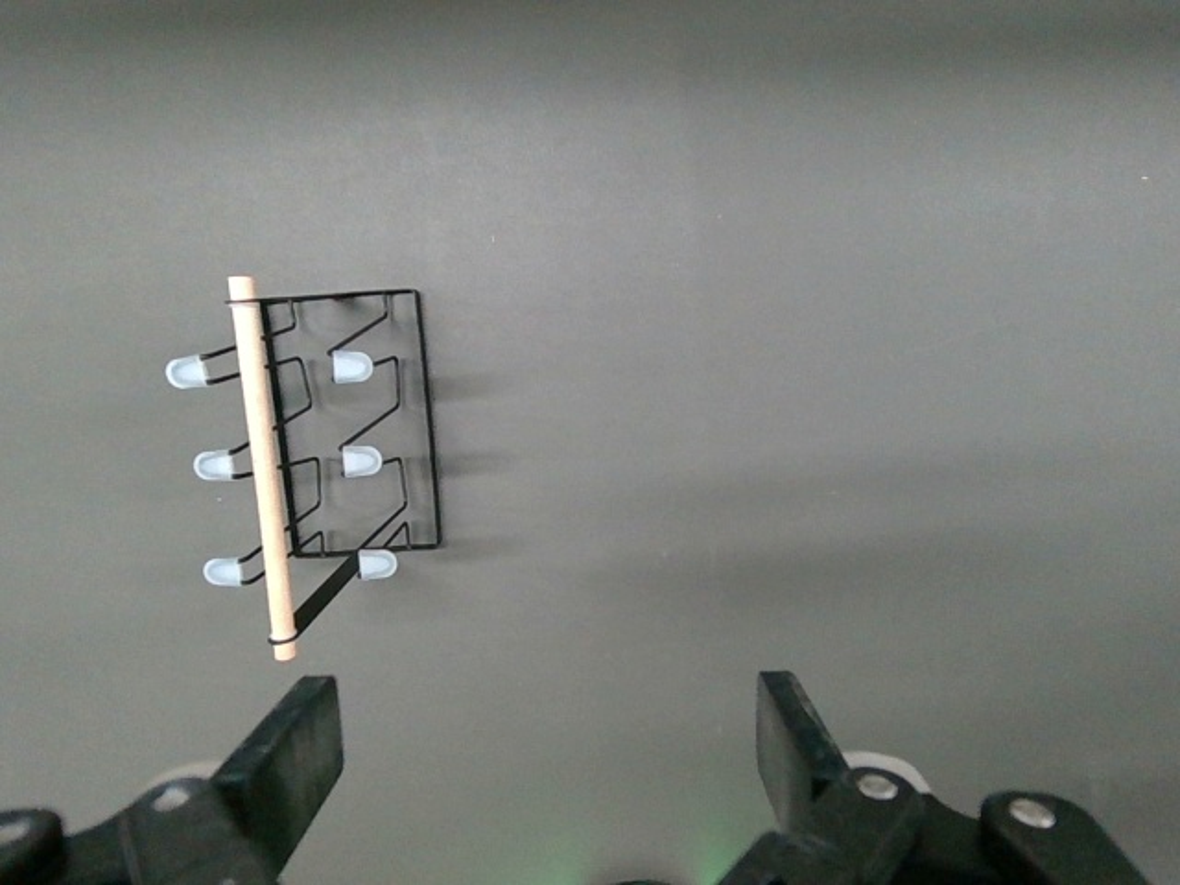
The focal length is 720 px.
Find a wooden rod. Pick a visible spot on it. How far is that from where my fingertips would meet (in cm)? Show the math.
Where the fingertips would meet: at (550, 720), depth: about 16.4 cm
Wooden rod: at (247, 314), depth: about 40.9 cm
Ahead = object depth - fingertip depth = 40.9 - 16.4 = 24.5 cm
Right of the fingertips: about -19.0 cm
Down from the fingertips: about -14.1 cm
Straight-line distance = sqrt(ahead^2 + right^2 + down^2) = sqrt(24.5^2 + (-19.0)^2 + (-14.1)^2) = 34.1 cm
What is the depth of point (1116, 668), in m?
0.660
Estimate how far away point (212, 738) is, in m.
0.677
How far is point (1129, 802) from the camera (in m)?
0.686
